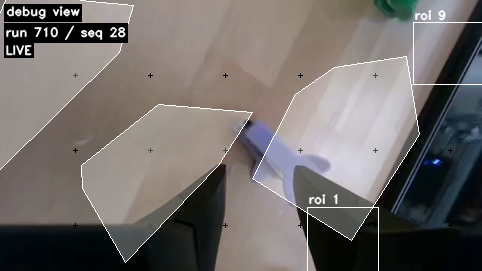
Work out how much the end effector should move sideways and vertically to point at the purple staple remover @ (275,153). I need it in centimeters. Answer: Right: 0.8 cm, up: 0.1 cm
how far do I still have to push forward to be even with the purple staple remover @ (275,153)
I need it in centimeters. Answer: 2.3 cm
